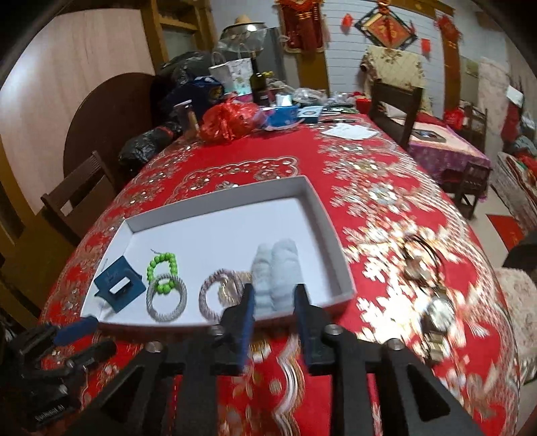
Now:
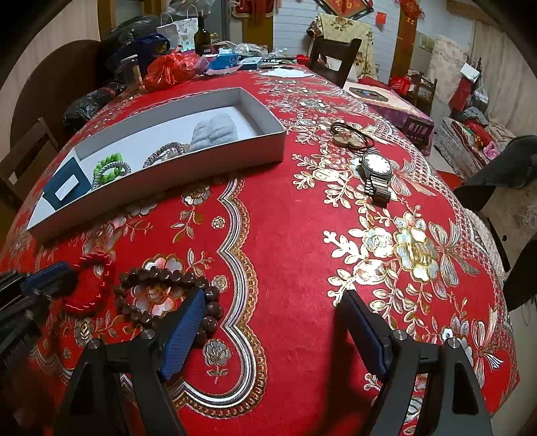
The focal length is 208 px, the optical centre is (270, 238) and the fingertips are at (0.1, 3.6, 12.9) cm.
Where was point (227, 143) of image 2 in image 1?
[290, 314]
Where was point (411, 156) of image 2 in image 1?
[478, 275]
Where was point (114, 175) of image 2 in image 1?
[169, 288]
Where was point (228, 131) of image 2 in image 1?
[293, 290]
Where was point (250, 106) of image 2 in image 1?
[317, 213]
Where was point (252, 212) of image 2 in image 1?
[308, 378]
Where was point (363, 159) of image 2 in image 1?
[429, 310]
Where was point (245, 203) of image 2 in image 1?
[303, 367]
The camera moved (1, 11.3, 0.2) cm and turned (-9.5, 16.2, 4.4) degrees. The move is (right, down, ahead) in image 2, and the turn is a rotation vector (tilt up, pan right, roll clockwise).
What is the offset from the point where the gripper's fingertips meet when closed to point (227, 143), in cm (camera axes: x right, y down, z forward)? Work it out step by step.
Same point in image 1: (290, 314)
Lens distortion: too large to triangulate
Depth ≈ 16.2 cm
Right of the camera ≈ -3.7 cm
Down from the camera ≈ -8.2 cm
From the fingertips = (right, down, depth) − fingertips = (-3.7, -8.2, 16.2) − (0.1, 3.6, 12.9) = (-3.8, -11.8, 3.3) cm
Would the fingertips close on that exact spot? no
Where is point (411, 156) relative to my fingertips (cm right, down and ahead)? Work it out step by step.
Same point in image 1: (478, 275)
Lens distortion: too large to triangulate
Depth ≈ 22.7 cm
Right of the camera ≈ 20.0 cm
Down from the camera ≈ -11.6 cm
From the fingertips = (right, down, depth) − fingertips = (20.0, -11.6, 22.7) − (0.1, 3.6, 12.9) = (19.9, -15.2, 9.8) cm
Would the fingertips close on that exact spot? no
